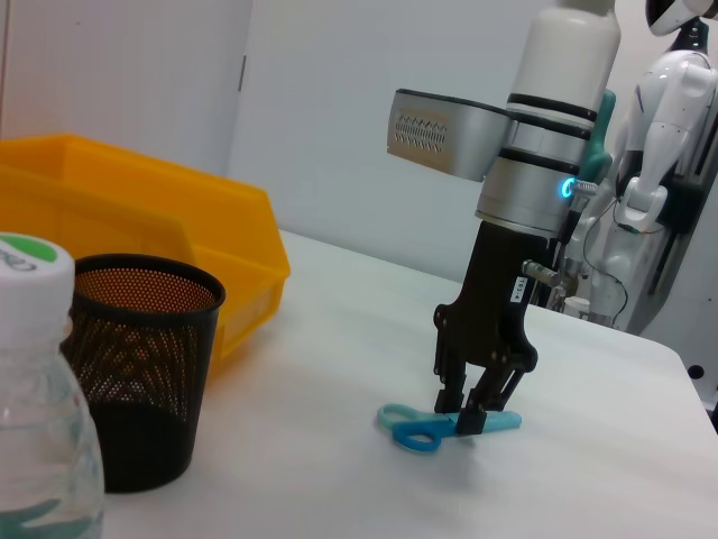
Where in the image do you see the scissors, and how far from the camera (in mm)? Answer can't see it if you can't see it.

438,425, 480 millimetres

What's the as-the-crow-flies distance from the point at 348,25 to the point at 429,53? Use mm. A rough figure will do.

103

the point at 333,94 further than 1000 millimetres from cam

no

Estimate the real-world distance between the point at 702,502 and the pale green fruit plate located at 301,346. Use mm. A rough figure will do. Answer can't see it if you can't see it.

can't see it

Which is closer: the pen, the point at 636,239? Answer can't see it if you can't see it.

can't see it

